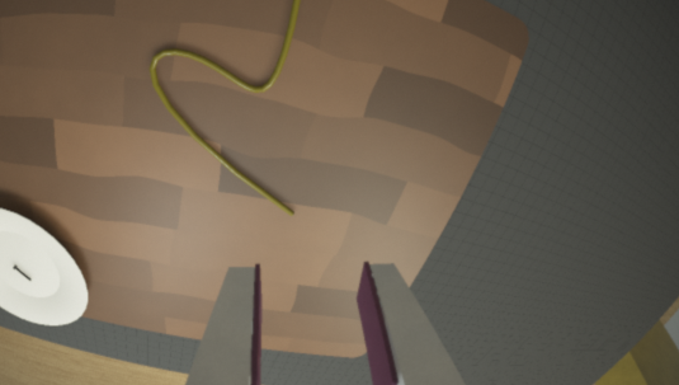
<question>How far into the scene is the spot at pixel <364, 64>, counting from the camera?</question>
<answer>10.5 in</answer>
<question>Could you estimate how far the spot at pixel <171, 164> is from the camera?</question>
<answer>11.1 in</answer>
<question>closest to cam between the plate near <32, 254> and the spot at pixel <31, 99>?</question>
<answer>The spot at pixel <31, 99></answer>
<question>How far does the spot at pixel <150, 372> lie from the point of view of this shot?</question>
<answer>75.5 in</answer>
<question>how far away is the spot at pixel <336, 308> from the camera in this shot</question>
<answer>15.8 in</answer>
<question>Could you estimate how far the spot at pixel <518, 239> is from the camera?</question>
<answer>15.4 in</answer>
<question>In this picture, how far from the camera is the spot at pixel <196, 283>?</question>
<answer>14.0 in</answer>
<question>Could you tell me how far apart the plate near <32, 254> and the spot at pixel <336, 308> really are?</question>
<answer>13.6 in</answer>
